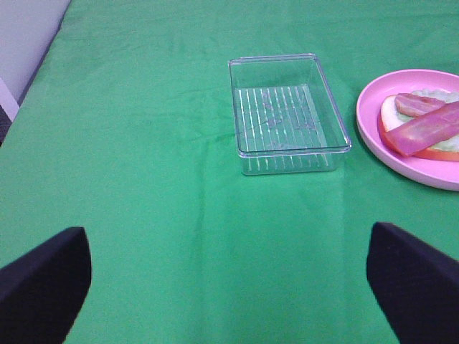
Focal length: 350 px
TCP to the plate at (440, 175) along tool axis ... 295 mm
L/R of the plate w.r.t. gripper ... right
